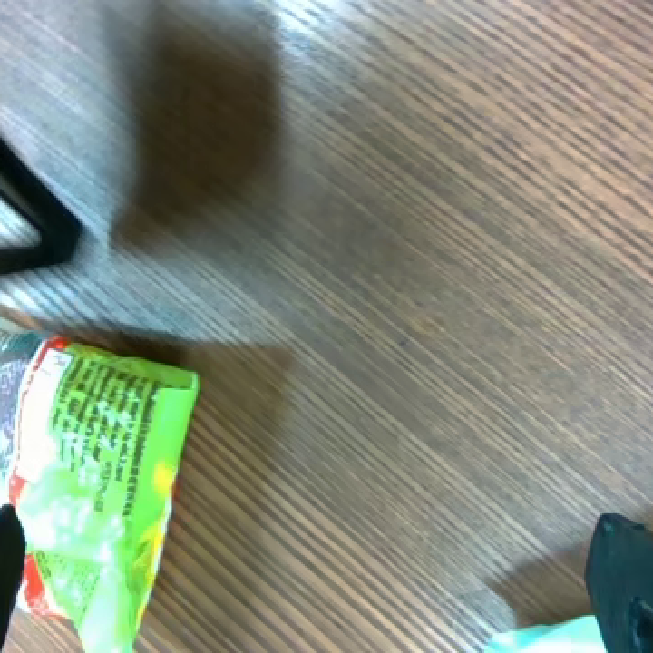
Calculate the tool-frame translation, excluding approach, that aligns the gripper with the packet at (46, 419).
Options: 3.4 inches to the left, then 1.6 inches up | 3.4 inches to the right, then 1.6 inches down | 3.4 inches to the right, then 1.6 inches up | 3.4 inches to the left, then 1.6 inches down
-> 3.4 inches to the left, then 1.6 inches down
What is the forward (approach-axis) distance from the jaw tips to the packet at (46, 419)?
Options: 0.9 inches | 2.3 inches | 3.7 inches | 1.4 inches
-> 3.7 inches
